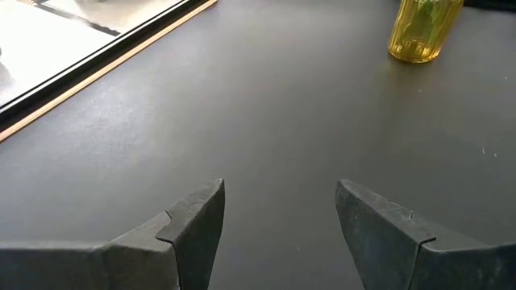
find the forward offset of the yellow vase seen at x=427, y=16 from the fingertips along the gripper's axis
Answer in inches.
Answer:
8.6 in or so.
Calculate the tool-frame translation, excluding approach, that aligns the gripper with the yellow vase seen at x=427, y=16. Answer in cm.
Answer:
Move 17.3 cm right and 9.4 cm up.
